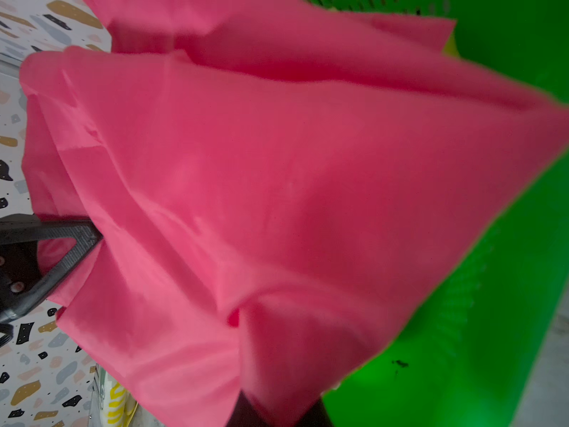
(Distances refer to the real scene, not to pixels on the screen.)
The straight-line distance between point [73, 237] and point [533, 380] is 30 cm.
Along the camera's viewing axis, point [15, 316] is 16 cm out.
Relative to the camera, point [6, 237] sits at a depth of 15 cm.
When point [533, 380] and point [73, 237] are compared by camera distance, the farther is point [73, 237].
The z-distance from the camera to point [63, 126] is 14 cm.
Seen from the camera, point [104, 99] lies at a depth of 10 cm.
Point [525, 327] has a depth from the camera of 8 cm.
